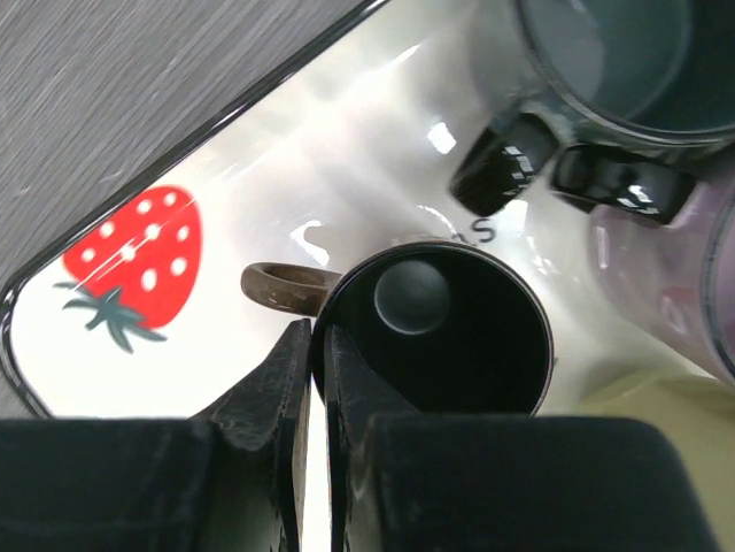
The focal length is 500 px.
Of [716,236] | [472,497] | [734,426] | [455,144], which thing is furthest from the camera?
[455,144]

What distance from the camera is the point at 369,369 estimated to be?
0.103 metres

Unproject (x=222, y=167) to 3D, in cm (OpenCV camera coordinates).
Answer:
(-6.5, -4.8, 21.6)

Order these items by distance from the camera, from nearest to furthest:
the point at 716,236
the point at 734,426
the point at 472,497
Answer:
the point at 472,497 < the point at 716,236 < the point at 734,426

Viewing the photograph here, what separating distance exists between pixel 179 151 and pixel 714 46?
0.671 feet

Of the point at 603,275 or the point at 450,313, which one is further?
the point at 603,275

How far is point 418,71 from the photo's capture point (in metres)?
0.210

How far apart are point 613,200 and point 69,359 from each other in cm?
24.3

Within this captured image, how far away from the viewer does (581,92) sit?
0.678ft

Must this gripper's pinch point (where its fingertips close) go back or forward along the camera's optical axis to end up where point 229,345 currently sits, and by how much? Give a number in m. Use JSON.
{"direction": "forward", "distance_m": 0.086}

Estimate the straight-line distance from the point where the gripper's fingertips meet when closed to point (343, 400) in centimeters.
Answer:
6.4

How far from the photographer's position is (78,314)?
0.233 meters

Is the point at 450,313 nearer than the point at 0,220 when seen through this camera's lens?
Yes

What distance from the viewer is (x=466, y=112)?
0.213 metres

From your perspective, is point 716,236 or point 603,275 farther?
point 603,275

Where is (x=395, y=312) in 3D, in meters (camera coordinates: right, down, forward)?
(0.009, 0.012, 0.169)

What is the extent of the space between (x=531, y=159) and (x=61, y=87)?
0.212 m

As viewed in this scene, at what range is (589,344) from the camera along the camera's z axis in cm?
22.9

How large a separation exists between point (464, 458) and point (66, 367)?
257mm

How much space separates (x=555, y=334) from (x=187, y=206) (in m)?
0.176

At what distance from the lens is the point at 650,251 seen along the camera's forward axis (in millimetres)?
153

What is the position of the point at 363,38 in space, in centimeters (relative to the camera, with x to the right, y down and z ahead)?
(-0.2, -9.7, 20.4)

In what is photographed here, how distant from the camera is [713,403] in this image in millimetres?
173

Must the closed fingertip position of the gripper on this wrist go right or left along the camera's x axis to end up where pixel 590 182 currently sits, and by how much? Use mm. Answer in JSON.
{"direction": "right", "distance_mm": 79}

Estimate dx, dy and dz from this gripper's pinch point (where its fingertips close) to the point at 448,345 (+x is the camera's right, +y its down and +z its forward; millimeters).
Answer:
(42, 5, 15)

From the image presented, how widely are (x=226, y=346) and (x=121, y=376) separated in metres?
0.058

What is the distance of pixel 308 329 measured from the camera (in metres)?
0.133
